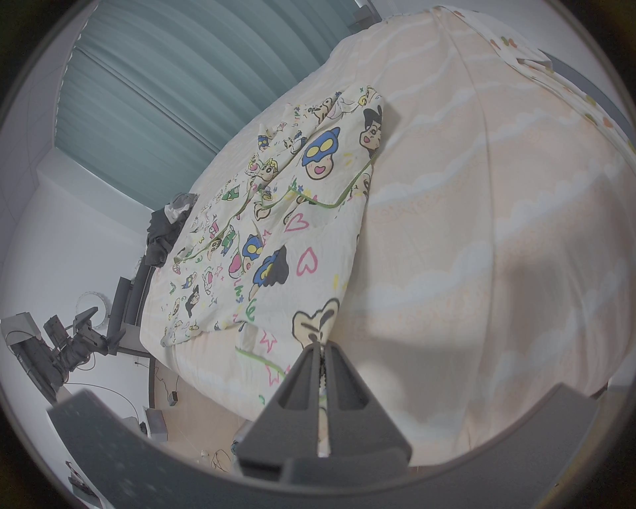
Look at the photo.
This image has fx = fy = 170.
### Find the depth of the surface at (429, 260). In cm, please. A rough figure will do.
About 9 centimetres

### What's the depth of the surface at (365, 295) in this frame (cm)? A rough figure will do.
About 11 centimetres

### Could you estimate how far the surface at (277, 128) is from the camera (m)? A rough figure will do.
About 0.39 metres

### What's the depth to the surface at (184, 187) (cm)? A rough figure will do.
About 176 centimetres

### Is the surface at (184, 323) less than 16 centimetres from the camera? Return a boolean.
False

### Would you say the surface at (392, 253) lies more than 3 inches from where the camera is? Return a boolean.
True

